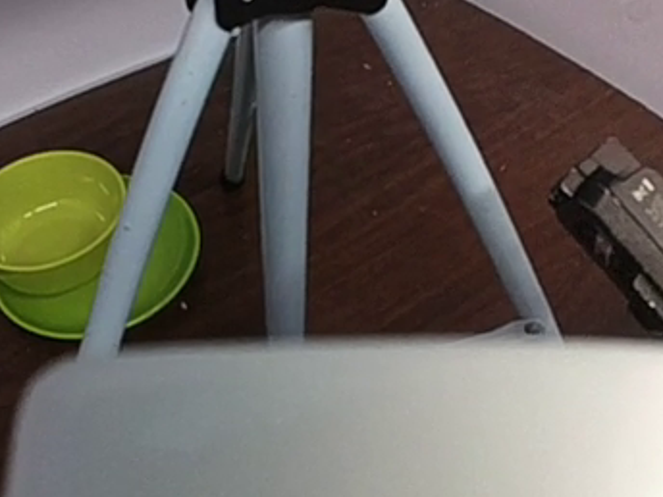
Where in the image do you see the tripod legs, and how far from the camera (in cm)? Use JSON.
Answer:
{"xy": [286, 139], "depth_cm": 22.3}

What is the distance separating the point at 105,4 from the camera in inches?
22.75

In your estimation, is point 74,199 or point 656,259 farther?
point 74,199

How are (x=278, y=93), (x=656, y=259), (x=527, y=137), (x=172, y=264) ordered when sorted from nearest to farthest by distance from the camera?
1. (x=656, y=259)
2. (x=278, y=93)
3. (x=172, y=264)
4. (x=527, y=137)

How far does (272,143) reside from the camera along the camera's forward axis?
0.224 meters

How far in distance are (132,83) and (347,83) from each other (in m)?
0.209

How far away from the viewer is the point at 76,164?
0.436m

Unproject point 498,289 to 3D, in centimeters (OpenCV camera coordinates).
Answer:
(11.6, 2.8, 44.3)

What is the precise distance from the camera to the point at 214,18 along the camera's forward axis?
0.168 metres

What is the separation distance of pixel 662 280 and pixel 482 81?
1.668 ft

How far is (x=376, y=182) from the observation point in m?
0.512

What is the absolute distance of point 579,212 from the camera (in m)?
0.171

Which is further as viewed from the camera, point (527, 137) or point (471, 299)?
point (527, 137)

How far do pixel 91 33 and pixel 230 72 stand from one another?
0.145 meters

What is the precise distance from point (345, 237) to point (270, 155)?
244 mm

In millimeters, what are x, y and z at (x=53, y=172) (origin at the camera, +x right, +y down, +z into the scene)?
(-199, -56, 436)

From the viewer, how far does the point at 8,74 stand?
553 mm

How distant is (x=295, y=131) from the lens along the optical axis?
22.2cm
